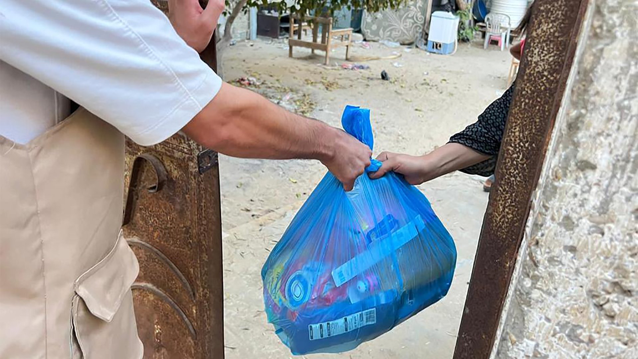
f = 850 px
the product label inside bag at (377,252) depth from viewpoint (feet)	5
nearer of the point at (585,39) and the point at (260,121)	point at (585,39)
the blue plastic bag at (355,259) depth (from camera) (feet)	5
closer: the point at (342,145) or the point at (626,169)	point at (626,169)
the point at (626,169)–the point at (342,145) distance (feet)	2
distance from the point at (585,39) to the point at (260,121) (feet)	2
